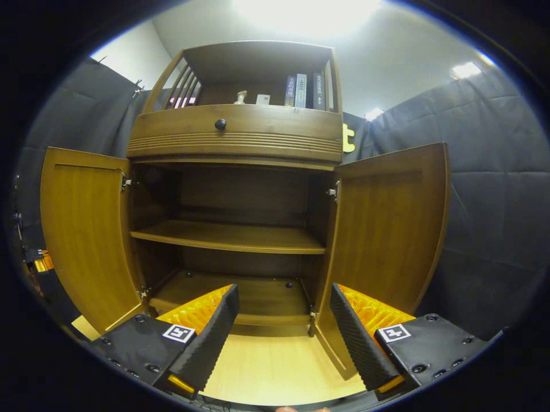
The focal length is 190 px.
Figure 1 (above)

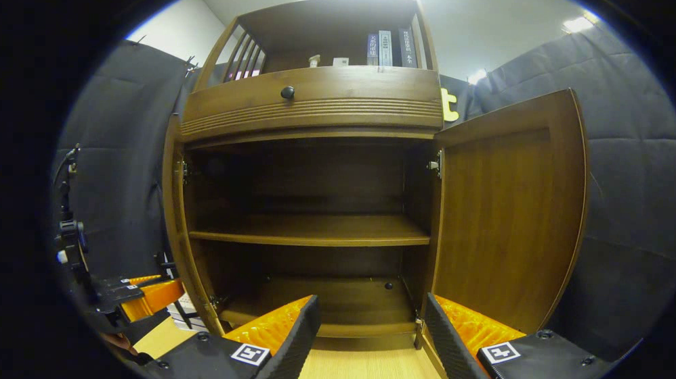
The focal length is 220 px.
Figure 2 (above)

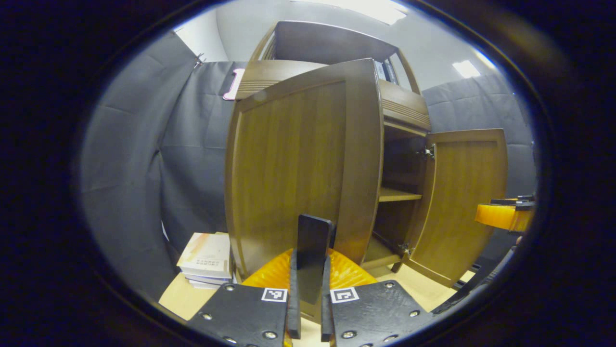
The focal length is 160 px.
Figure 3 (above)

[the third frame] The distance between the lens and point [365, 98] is 12.1 cm.
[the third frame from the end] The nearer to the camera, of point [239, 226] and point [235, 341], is point [235, 341].
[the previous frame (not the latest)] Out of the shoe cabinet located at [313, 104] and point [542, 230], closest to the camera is point [542, 230].
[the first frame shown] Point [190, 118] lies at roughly 37.4 cm from the camera.
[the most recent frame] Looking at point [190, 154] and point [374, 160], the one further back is point [190, 154].
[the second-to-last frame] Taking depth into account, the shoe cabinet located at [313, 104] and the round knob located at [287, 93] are 5.8 cm apart.
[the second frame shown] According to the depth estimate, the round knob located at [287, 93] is 36.5 cm from the camera.
